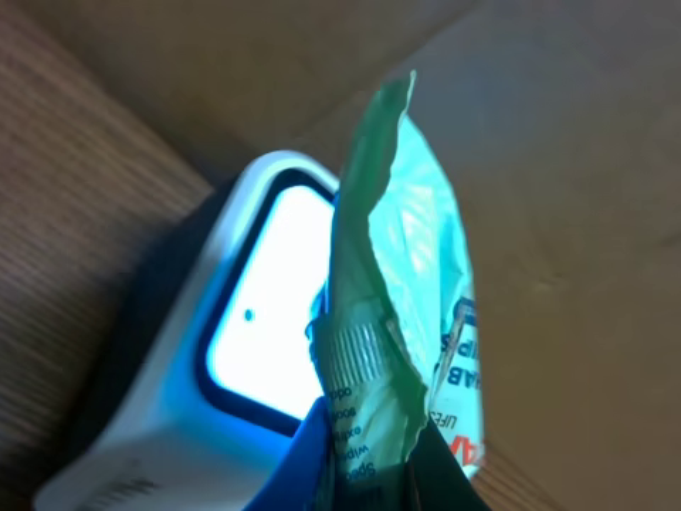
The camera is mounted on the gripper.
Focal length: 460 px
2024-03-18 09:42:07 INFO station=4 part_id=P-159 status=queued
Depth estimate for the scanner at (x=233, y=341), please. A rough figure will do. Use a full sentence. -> Looking through the camera, the scanner at (x=233, y=341) is about 13 cm away.
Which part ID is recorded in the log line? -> P-159
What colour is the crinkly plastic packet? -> The packet is light green.
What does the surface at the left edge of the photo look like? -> It is a brown surface with a streaky, wood-like grain.
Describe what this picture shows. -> A crumpled light green plastic packet with printed text is held up by dark gripper fingers in front of a white device with a brightly lit, dark-rimmed panel, with brown surfaces behind.
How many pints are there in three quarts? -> There are six pints in three quarts.
